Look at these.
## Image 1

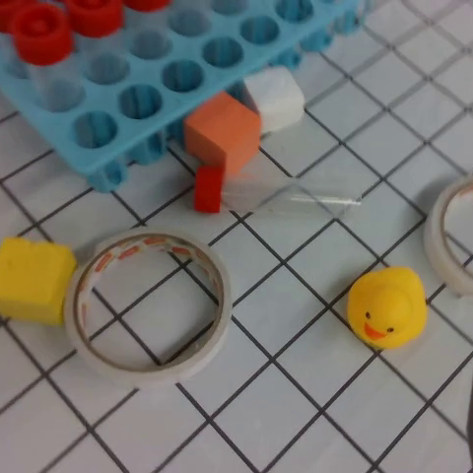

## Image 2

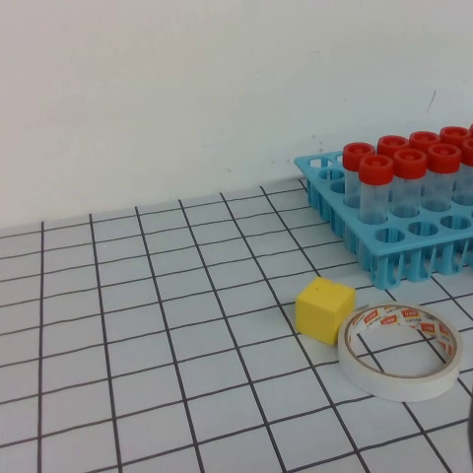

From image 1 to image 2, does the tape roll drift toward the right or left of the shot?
right
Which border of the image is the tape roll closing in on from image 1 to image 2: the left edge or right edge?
right edge
